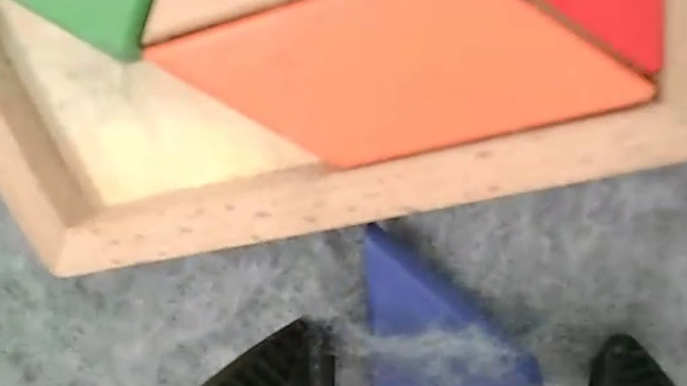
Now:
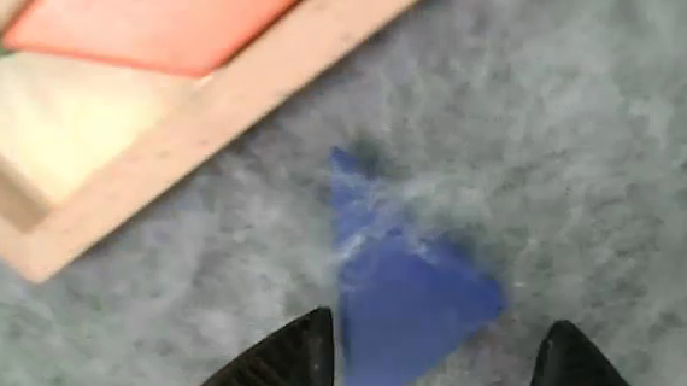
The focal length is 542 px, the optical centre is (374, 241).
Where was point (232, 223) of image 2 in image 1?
[285, 283]
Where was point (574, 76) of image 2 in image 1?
[658, 279]
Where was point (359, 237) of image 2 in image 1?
[408, 341]
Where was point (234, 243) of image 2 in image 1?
[278, 299]
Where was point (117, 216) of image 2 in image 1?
[181, 249]
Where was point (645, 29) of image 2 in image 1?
out of view
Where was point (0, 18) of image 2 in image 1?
[156, 34]
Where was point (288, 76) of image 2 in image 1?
[422, 197]
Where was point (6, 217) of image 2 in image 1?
[56, 208]
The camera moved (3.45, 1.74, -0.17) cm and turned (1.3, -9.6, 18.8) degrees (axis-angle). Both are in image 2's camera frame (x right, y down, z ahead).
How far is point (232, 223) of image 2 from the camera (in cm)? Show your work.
Same point in image 1: (285, 283)
Lens distortion: small
With the camera's turn undone = (285, 283) rotated by (-1.3, 9.6, -18.8) degrees = (395, 306)
Disparity in x = 395 - 232 = 163 px
Pixels from centre = 395 - 374 = 21 px
Depth = (focal length · move right - pixels from centre · move ahead) / disparity = (542 · 3.45 - 21 · (-0.17)) / 163 = (1869.9 - (-3.57)) / 163 = 1873.47 / 163 = 11.5 cm
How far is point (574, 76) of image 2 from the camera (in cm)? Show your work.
Same point in image 1: (658, 279)
Lens distortion: small
With the camera's turn undone = (658, 279) rotated by (-1.3, 9.6, -18.8) degrees = (783, 176)
Disparity in x = 783 - 574 = 209 px
Pixels from centre = 783 - 374 = 409 px
Depth = (focal length · move right - pixels from centre · move ahead) / disparity = (542 · 3.45 - 409 · (-0.17)) / 209 = (1869.9 - (-69.53)) / 209 = 1939.43 / 209 = 9.3 cm
